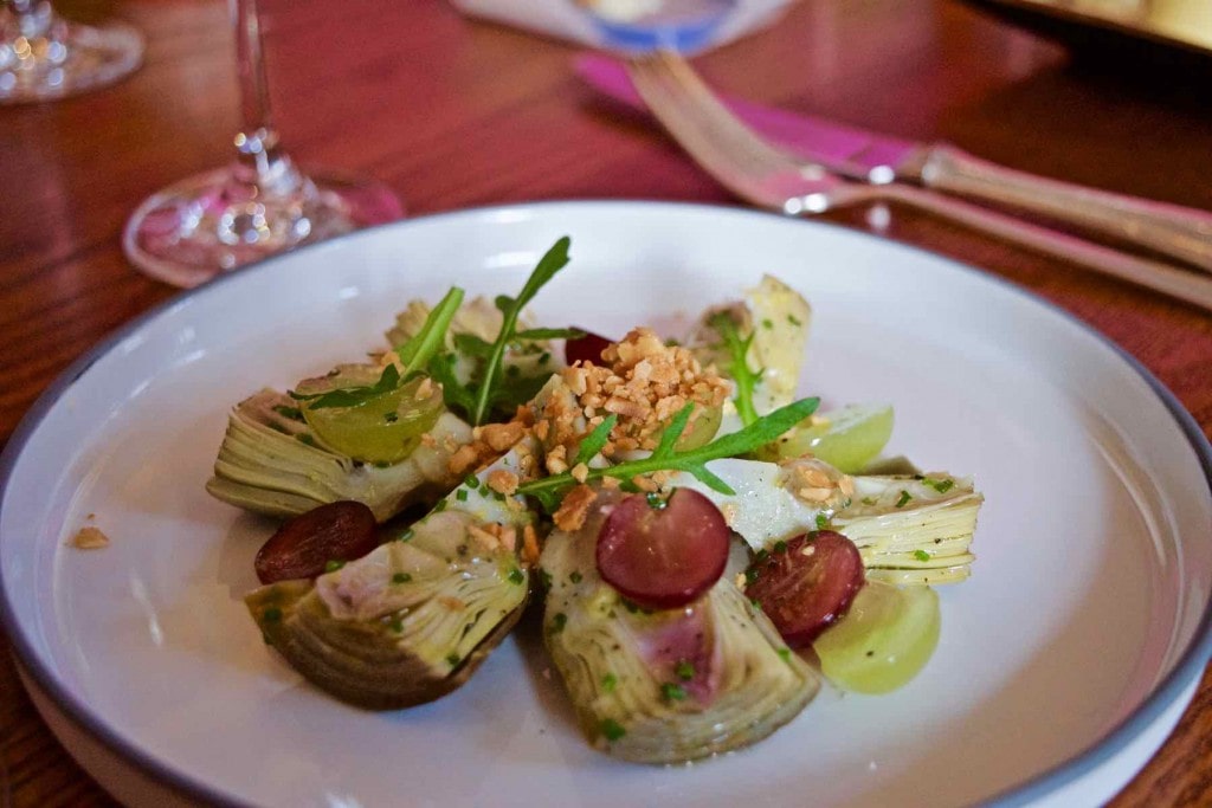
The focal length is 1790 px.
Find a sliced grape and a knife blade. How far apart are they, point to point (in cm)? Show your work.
Sliced grape: pixel (380, 422), depth ≈ 29.8 cm
Knife blade: pixel (788, 129), depth ≈ 46.8 cm
Gap in the image plane ≈ 11.4 cm
Depth gap = 46.8 - 29.8 = 17.0 cm
Distance = sqrt(gap in the image plane^2 + depth gap^2) = sqrt(11.4^2 + 17.0^2) = 20.5 cm
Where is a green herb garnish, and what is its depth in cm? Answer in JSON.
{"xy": [683, 459], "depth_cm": 28.6}
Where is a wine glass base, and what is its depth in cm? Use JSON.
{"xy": [244, 222], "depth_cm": 42.2}
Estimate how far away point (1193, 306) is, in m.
0.383
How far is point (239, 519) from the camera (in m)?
0.304
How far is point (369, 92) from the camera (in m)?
0.519
